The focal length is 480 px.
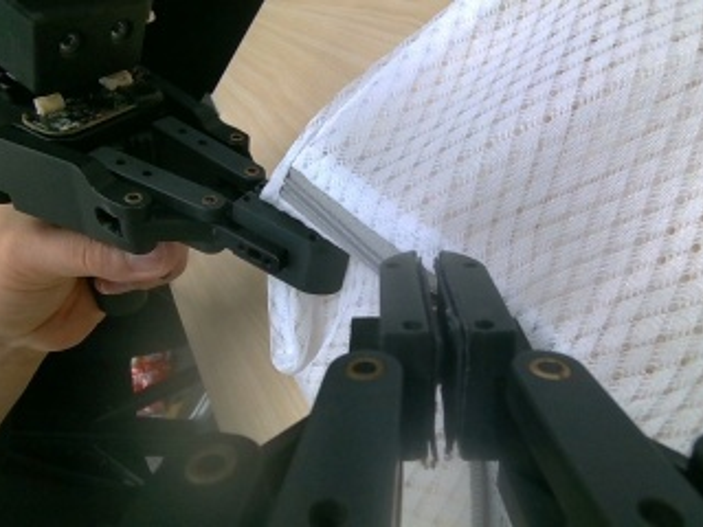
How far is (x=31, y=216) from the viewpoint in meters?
0.161

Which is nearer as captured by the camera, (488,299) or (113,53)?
(488,299)

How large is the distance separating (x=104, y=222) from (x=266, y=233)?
4.6cm

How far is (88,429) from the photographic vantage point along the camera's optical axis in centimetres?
148.8

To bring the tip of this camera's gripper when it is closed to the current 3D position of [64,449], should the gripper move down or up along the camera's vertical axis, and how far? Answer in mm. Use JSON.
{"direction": "down", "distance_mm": 522}

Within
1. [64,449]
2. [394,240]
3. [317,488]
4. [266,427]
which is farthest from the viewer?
[64,449]

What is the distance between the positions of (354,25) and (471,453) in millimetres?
257

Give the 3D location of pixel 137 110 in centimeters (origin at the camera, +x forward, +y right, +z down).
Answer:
(16.0, -6.9, -5.0)

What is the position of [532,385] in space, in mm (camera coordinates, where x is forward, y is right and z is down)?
(63, 25, 17)

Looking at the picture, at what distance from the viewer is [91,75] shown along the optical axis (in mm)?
154

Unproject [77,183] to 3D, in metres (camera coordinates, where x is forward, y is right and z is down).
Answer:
(0.133, -0.073, -0.022)

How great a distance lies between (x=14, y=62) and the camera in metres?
0.139

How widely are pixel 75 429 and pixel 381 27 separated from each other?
5.252 ft

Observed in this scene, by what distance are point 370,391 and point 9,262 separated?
0.155m

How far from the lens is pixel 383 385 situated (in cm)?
6.5

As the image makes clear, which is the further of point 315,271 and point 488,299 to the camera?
point 315,271

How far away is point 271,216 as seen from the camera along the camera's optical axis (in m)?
0.138

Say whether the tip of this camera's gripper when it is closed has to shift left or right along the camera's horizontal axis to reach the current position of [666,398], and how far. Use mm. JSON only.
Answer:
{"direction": "right", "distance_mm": 58}

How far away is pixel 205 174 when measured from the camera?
6.30 inches

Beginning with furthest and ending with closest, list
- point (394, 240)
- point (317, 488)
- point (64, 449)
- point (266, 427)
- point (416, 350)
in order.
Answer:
point (64, 449), point (266, 427), point (394, 240), point (416, 350), point (317, 488)

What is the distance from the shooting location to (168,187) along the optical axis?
0.137 metres

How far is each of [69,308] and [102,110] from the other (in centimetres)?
9.4

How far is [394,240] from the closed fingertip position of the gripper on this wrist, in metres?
0.024

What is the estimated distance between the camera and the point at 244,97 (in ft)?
1.175

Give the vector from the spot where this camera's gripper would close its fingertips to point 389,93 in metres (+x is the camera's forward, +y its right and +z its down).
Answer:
(0.025, -0.006, -0.055)

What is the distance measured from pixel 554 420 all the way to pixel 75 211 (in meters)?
0.138
